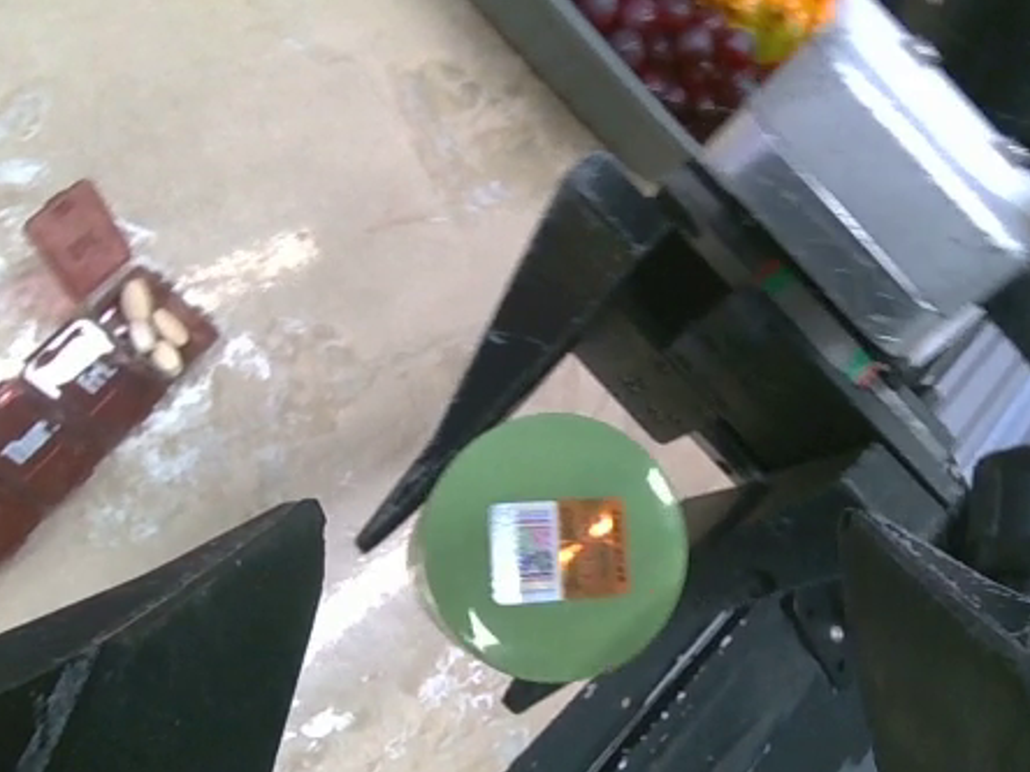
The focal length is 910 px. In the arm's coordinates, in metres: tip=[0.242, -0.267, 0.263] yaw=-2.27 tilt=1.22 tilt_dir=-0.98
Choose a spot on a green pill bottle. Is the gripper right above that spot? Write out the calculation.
Green pill bottle: pixel (548, 541)
Spot straight below the gripper: (507, 534)
Offset right in the picture ≈ 0.007 m
Offset up in the picture ≈ -0.001 m
Picture right, in the arm's axes = (cos(yaw), sin(yaw)) = (cos(-2.27), sin(-2.27)) = (-0.644, -0.765)
Picture up, in the arm's axes = (-sin(yaw), cos(yaw)) = (0.765, -0.644)
Move = offset right · picture right + offset up · picture up = 0.007 · (-0.644, -0.765) + (-0.001) · (0.765, -0.644) = (-0.005, -0.005) m
Goal = tip + move = (0.242, -0.267) + (-0.005, -0.005) = (0.237, -0.272) m
Distance to move = √((-0.005)² + (-0.005)²) = 0.007 m
Lined up (within 0.02 m)? 0.007 < 0.02, so yes
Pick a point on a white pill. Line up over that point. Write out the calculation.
White pill: pixel (172, 330)
Spot straight below the gripper: (507, 534)
Offset right in the picture ≈ -0.028 m
Offset up in the picture ≈ 0.089 m
Picture right, in the arm's axes = (cos(yaw), sin(yaw)) = (cos(-2.27), sin(-2.27)) = (-0.644, -0.765)
Picture up, in the arm's axes = (-sin(yaw), cos(yaw)) = (0.765, -0.644)
Move = offset right · picture right + offset up · picture up = -0.028 · (-0.644, -0.765) + 0.089 · (0.765, -0.644) = (0.086, -0.036) m
Goal = tip + move = (0.242, -0.267) + (0.086, -0.036) = (0.328, -0.303) m
Distance to move = √(0.086² + (-0.036)²) = 0.093 m
Lined up to begin with (within 0.02 m)? 0.093 ≥ 0.02, so no
